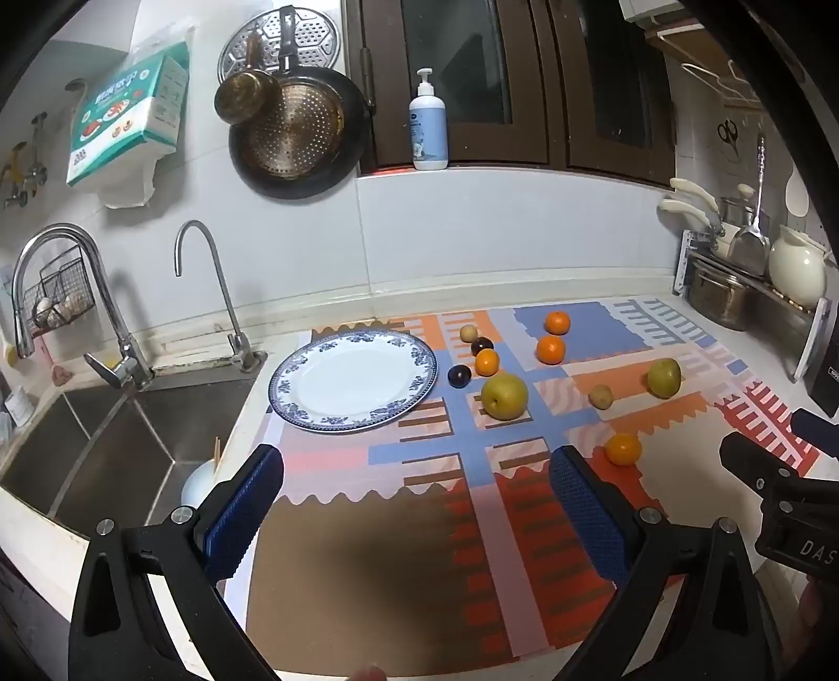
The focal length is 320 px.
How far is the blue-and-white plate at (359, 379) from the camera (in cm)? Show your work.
Physical size ≈ 21.5 cm
Opposite edges: (269, 399), (436, 363)
Size in pixels = √((436 - 269)² + (399 - 363)²) = 171 px
Distance = focal length × physical size / size in pixels = 320 × 21.5 / 171 = 40.2 cm
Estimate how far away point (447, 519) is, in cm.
23.5
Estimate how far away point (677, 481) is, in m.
0.22
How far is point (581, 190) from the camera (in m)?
0.49
